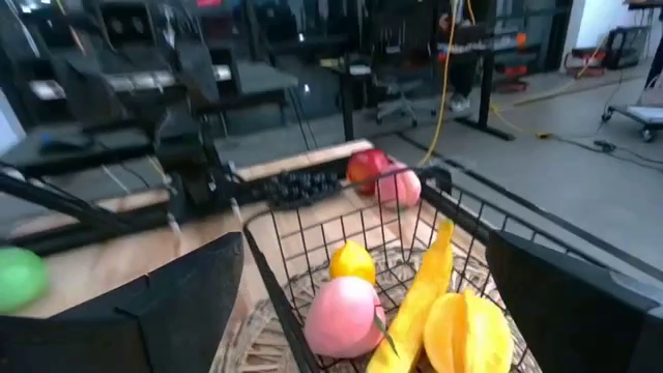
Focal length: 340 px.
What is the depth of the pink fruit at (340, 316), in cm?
30.4
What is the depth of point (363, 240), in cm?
49.2
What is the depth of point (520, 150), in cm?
267.5
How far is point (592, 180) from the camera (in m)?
2.183
